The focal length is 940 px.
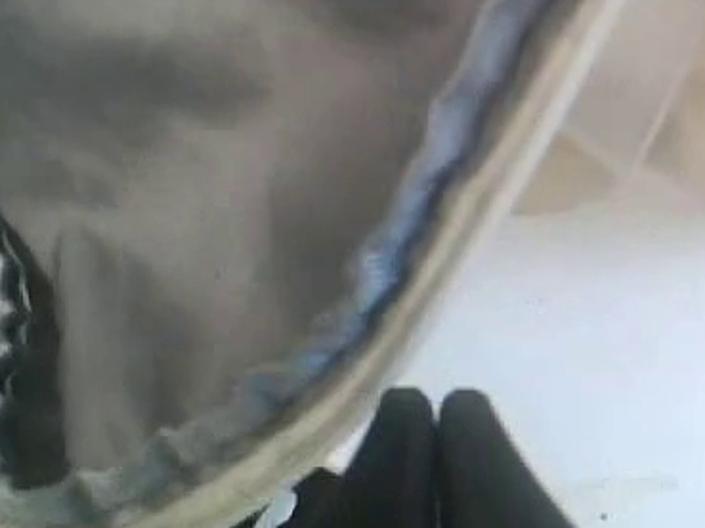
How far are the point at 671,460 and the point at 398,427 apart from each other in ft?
0.588

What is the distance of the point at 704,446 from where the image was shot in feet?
0.838

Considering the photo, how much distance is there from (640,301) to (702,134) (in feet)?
0.239

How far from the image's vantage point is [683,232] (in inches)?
9.41

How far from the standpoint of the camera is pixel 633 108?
0.191m

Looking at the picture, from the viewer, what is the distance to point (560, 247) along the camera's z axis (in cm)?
24.8

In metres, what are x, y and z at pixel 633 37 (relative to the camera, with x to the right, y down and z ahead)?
(0.055, -0.045, 0.181)

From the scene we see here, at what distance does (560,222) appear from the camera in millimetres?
244

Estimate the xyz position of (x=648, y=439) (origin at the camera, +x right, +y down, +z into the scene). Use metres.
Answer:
(0.082, 0.048, 0.259)

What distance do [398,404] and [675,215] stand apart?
0.151 metres

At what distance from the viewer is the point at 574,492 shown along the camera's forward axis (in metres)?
0.268

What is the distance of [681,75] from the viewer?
18.1 centimetres

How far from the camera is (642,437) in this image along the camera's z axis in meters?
0.259

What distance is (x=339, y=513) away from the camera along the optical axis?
88 millimetres

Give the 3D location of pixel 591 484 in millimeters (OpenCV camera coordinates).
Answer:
(68, 62, 267)
